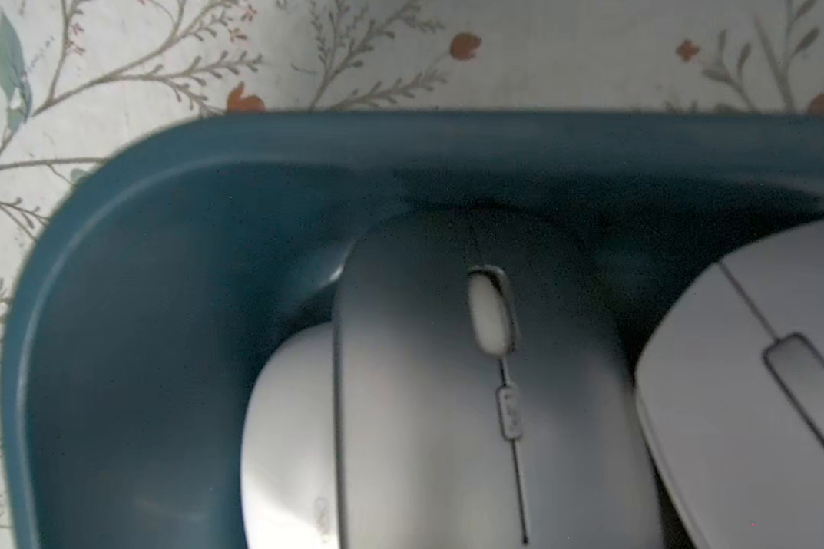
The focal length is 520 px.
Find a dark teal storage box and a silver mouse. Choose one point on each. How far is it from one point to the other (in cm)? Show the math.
Dark teal storage box: pixel (117, 362), depth ~ 8.9 cm
Silver mouse: pixel (469, 428), depth ~ 8.5 cm
Offset in the image plane ~ 6.1 cm
Depth offset = 8.9 - 8.5 = 0.4 cm
Straight-line distance = sqrt(offset in the image plane**2 + depth offset**2) = sqrt(6.1**2 + 0.4**2) = 6.1 cm
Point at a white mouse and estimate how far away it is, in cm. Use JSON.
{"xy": [284, 474], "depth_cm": 11.2}
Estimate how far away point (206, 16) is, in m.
0.127
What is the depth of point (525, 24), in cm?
11.3
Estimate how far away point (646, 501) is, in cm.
8.9
